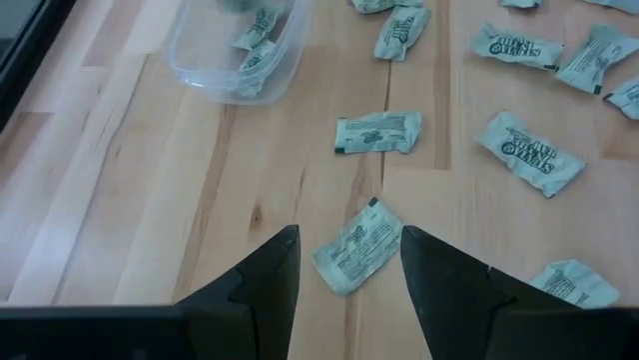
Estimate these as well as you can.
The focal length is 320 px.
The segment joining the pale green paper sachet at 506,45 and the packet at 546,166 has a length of 0.096 metres.
